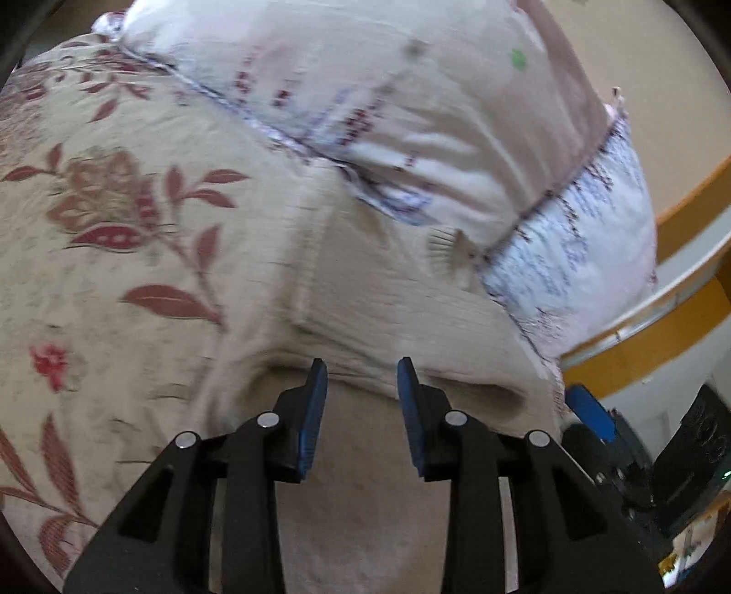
closer one (pixel (427,217), pixel (512,227))	pixel (427,217)
closer one (pixel (396,422), pixel (534,144))	pixel (396,422)
closer one (pixel (438,496), pixel (586,210))	pixel (438,496)
pixel (396,475) camera depth (inches)	5
real distance pixel (438,496) to pixel (427,217) (inches)	9
direct distance pixel (534,144)–pixel (396,475) (inches)	12
real distance pixel (512,227) to pixel (586,210) (inches)	5
